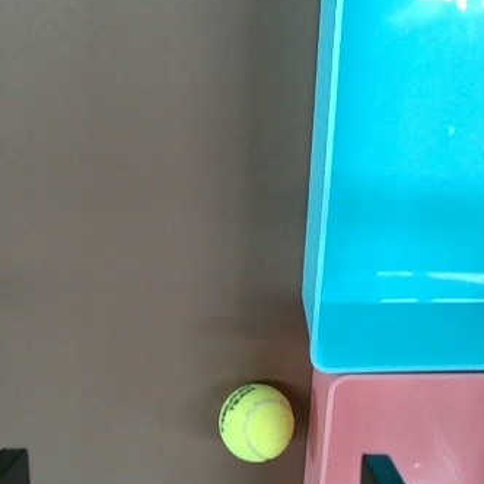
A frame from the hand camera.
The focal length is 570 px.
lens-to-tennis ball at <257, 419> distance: 488 millimetres
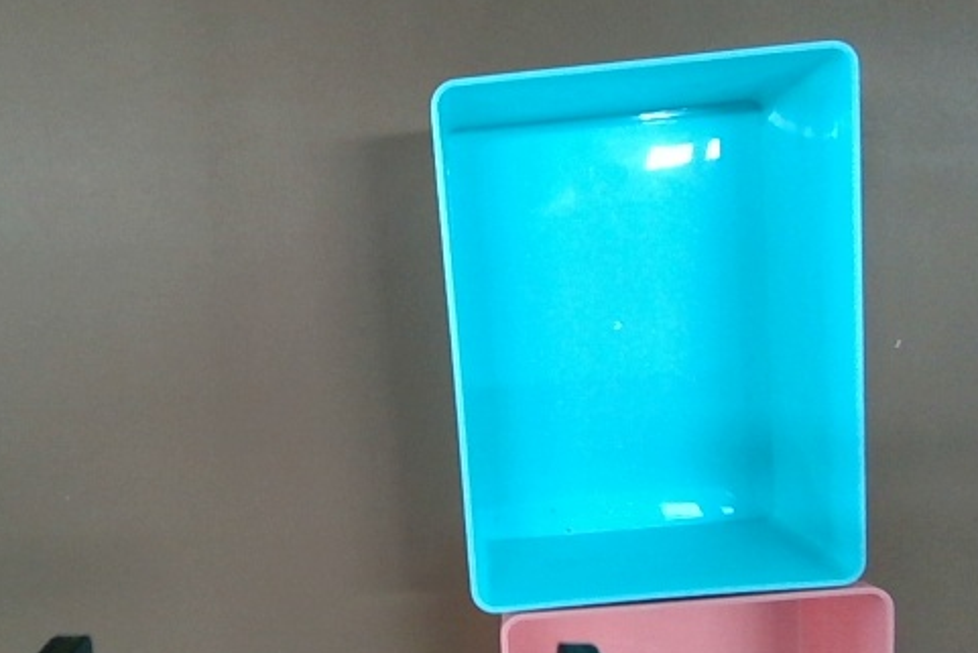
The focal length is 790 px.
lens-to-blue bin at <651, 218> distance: 542 millimetres
